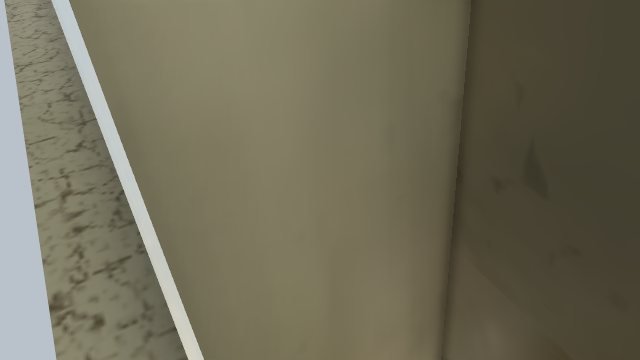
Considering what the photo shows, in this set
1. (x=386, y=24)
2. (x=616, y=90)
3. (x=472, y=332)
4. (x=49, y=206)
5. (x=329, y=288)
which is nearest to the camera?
(x=616, y=90)

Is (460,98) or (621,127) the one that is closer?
(621,127)

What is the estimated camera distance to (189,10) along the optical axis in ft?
0.451

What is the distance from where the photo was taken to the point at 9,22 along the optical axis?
37.30 inches

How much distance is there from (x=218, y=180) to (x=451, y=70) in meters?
0.088

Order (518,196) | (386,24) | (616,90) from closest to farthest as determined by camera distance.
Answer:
(616,90) < (386,24) < (518,196)

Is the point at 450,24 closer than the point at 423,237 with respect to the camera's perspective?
Yes

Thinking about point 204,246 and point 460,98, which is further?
point 460,98

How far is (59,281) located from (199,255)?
31.1cm

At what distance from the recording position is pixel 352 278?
22.3 cm

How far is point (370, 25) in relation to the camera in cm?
16.5

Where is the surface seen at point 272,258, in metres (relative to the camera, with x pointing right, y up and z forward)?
(-0.017, -0.028, 0.196)

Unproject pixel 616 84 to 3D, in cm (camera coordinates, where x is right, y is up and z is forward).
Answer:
(7.6, 2.4, 14.0)

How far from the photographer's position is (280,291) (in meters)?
0.207

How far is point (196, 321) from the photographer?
0.194 metres

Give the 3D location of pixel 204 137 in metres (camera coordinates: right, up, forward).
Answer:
(-0.033, 0.012, 0.158)

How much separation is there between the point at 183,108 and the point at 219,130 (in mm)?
13

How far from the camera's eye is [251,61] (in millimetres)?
153

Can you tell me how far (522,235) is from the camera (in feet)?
0.642

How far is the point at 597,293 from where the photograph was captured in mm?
172

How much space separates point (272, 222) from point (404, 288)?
8.5 centimetres

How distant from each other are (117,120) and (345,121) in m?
0.071
